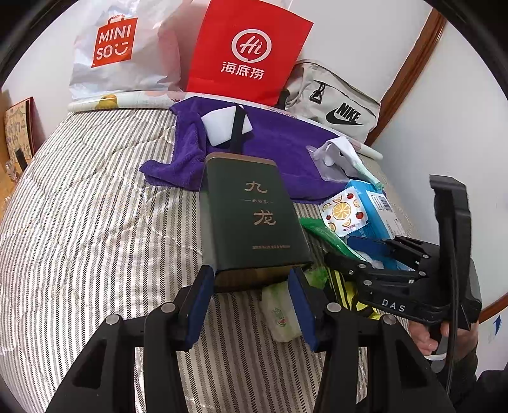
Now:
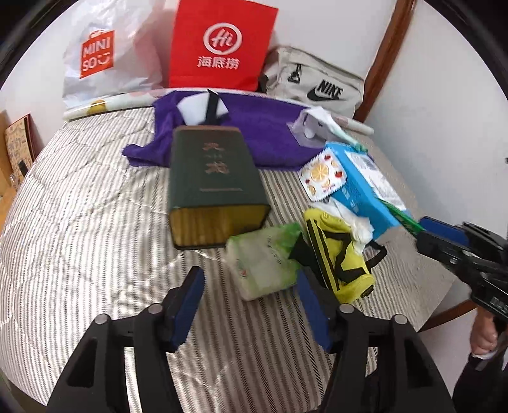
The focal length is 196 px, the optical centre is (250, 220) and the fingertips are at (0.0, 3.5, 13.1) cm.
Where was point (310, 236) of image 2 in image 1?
[333, 282]
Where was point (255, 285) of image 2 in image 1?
[290, 331]
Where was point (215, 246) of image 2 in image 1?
[247, 288]
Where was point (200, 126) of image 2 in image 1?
[236, 154]
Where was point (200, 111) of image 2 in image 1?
[226, 127]
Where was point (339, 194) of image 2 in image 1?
[357, 235]
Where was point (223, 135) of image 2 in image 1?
[261, 168]
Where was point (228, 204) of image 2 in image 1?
[278, 265]
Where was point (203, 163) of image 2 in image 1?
[249, 211]
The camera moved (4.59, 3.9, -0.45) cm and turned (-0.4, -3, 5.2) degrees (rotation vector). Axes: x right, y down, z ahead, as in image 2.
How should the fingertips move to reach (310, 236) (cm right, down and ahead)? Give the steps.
Same point in image 1: (333, 282)
Lens distortion: too large to triangulate
Estimated depth ≈ 18.8 cm
Right of the camera ≈ 6.0 cm
Down from the camera ≈ 1.6 cm
From the fingertips = (right, down, depth) − fingertips = (6.0, 1.6, 18.8) − (0.0, 3.5, 13.1) = (6.0, -1.9, 5.7) cm
Between the fingers? no
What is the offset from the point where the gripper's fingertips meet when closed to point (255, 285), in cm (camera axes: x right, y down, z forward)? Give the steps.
Same point in image 1: (290, 331)
Lens distortion: too large to triangulate
Estimated depth ≈ 15.0 cm
Right of the camera ≈ 0.3 cm
Down from the camera ≈ 5.1 cm
From the fingertips = (right, down, depth) − fingertips = (0.3, 5.1, 15.0) − (0.0, 3.5, 13.1) = (0.3, 1.6, 1.9) cm
Between the fingers? no
